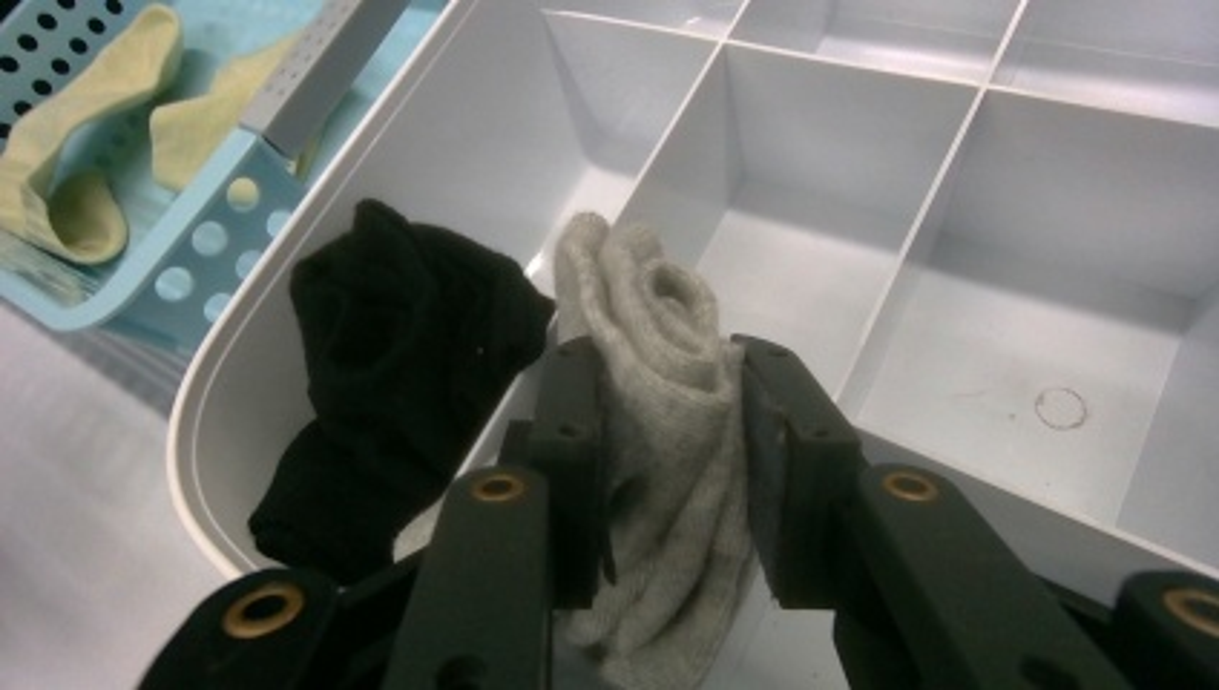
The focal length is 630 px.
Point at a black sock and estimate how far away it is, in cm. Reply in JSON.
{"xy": [386, 360], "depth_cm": 11.7}
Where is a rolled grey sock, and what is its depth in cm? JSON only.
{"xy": [654, 332], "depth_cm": 9.9}
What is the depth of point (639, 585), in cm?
9.3
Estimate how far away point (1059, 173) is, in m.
0.138
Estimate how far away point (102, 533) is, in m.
0.227
